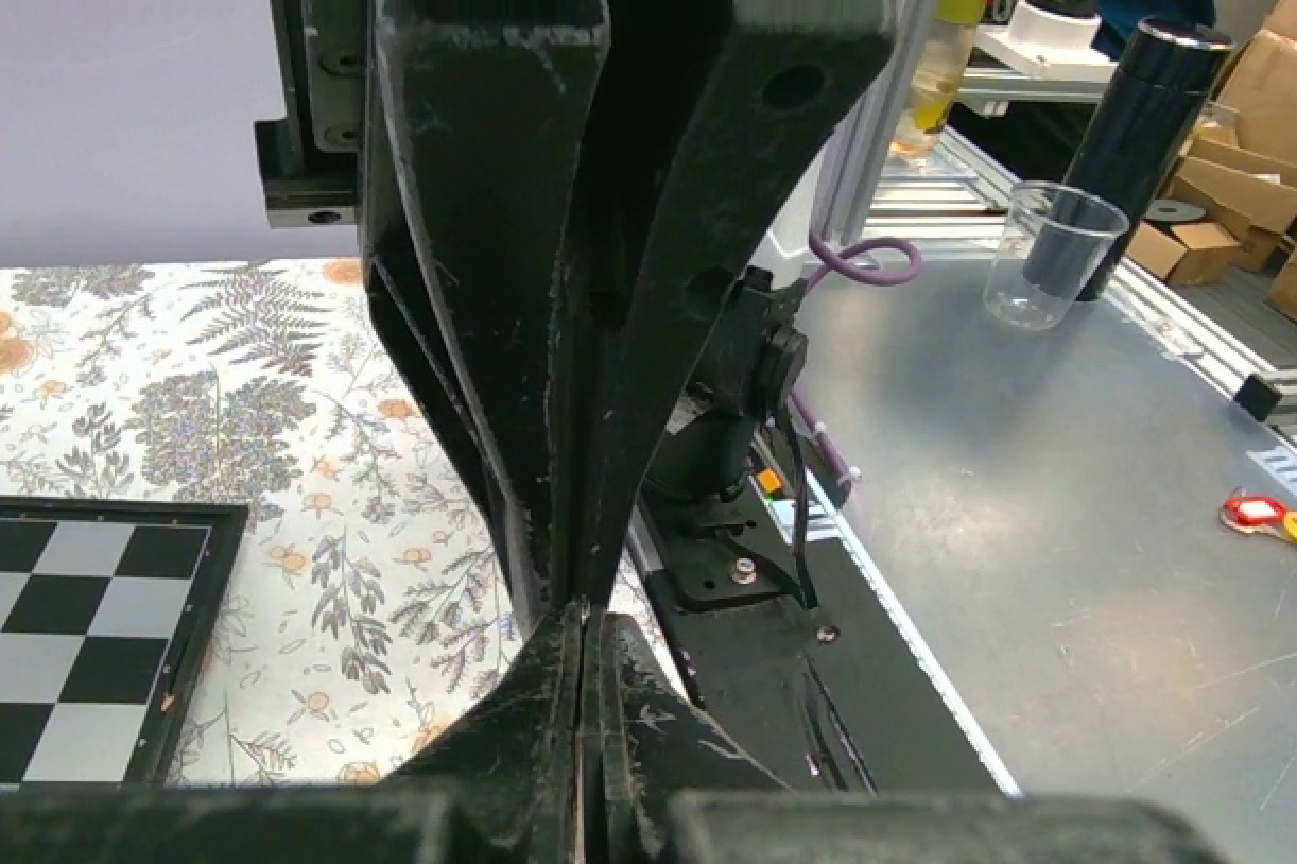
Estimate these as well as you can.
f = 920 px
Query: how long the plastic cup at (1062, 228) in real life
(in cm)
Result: 11.1 centimeters
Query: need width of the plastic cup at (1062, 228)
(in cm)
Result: 7.3 centimeters
